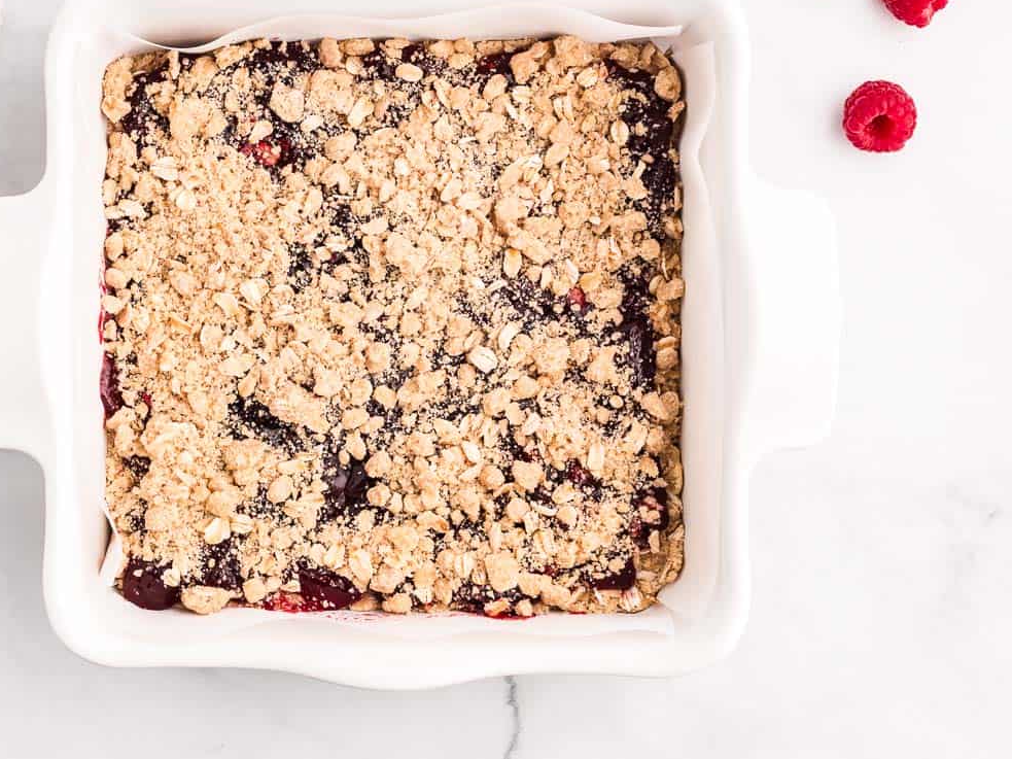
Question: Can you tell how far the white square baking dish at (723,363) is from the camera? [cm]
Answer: 61.5 centimetres

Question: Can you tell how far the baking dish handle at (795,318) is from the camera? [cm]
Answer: 60.7 centimetres

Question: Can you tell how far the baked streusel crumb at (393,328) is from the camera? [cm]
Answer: 64.1 centimetres

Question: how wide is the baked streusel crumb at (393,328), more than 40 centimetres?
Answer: No

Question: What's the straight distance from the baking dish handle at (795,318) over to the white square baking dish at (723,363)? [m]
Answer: 0.028 metres

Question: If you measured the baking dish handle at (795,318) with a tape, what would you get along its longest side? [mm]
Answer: 85 millimetres

